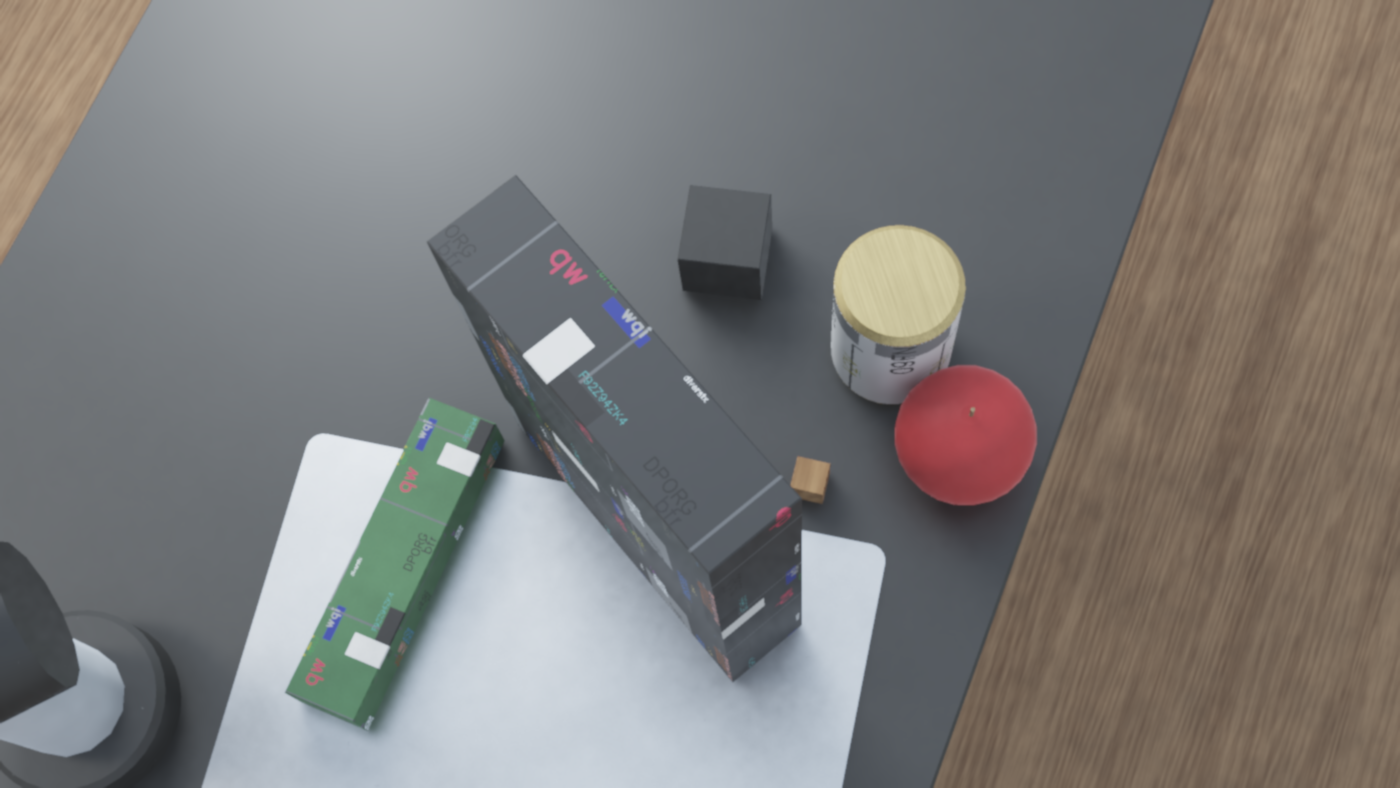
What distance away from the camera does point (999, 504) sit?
3.415 feet

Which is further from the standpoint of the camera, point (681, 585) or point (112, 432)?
point (112, 432)

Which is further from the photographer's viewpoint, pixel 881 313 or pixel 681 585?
pixel 881 313

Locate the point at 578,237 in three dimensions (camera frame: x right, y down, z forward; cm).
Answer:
(-7.9, -10.1, 111.4)

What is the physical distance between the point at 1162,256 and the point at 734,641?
1149 millimetres

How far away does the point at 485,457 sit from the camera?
1.04 meters

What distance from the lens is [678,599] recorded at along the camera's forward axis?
3.112ft

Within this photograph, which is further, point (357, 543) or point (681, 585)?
point (357, 543)

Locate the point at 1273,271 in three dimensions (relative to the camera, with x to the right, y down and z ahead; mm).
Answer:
(632, -135, 1899)

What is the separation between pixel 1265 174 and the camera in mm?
1937

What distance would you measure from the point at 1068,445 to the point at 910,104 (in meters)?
0.80

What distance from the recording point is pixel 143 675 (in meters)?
1.00

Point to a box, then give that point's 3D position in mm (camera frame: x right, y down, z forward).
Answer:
(629, 427), at (-32, 15, 772)

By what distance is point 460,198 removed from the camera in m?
1.13

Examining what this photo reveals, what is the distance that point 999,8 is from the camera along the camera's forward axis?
1.15 metres

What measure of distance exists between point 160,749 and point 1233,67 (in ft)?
4.82

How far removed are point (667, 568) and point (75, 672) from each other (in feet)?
1.00

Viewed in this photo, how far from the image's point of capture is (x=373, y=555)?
1.01 metres
